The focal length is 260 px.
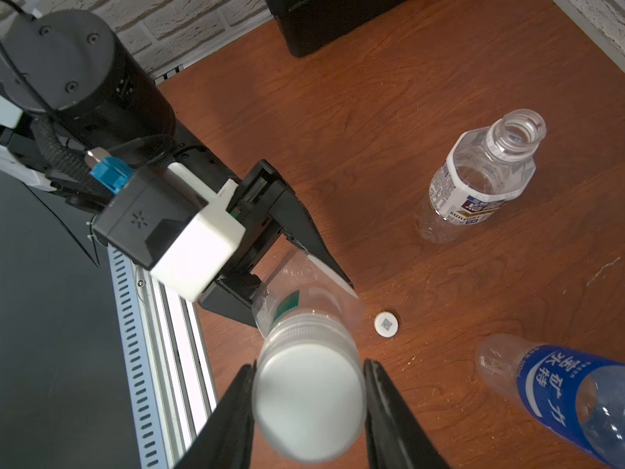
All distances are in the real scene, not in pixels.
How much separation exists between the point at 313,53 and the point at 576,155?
0.428m

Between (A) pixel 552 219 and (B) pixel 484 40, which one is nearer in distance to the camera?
(A) pixel 552 219

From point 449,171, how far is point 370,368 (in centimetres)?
18.8

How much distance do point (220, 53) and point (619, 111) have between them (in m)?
0.642

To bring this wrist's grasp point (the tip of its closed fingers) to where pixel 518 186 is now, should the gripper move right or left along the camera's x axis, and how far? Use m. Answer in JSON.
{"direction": "right", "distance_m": 0.158}

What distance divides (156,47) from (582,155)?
766mm

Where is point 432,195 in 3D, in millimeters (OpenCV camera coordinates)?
(125, -39, 276)

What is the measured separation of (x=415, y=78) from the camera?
1.392 feet

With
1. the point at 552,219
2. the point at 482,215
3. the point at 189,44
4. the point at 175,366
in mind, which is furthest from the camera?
the point at 189,44

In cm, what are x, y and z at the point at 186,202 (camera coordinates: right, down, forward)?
(-5.9, -1.4, 12.3)

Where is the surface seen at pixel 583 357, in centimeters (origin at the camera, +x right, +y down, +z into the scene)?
(19.7, 8.3, 19.3)

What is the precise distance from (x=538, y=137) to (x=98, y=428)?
616mm

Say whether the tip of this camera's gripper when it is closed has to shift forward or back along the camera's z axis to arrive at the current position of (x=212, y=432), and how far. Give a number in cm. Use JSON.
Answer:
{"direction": "back", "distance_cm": 3.0}

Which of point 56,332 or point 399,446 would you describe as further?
point 56,332

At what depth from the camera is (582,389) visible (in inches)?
6.92

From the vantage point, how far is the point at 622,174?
1.133ft

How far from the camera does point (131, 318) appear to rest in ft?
1.389

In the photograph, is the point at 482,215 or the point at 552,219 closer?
the point at 482,215

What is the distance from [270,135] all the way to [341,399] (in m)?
0.427

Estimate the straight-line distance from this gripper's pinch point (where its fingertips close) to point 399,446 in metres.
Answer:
0.040

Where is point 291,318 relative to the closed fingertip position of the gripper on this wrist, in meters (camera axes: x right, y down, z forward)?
(-0.009, -0.018, 0.009)

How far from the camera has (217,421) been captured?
0.070m

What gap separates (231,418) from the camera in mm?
71

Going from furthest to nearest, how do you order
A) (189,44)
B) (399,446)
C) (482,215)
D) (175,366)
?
(189,44), (175,366), (482,215), (399,446)

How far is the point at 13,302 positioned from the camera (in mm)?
468

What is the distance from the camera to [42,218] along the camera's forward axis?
49.3 cm

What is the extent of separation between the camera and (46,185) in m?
0.299
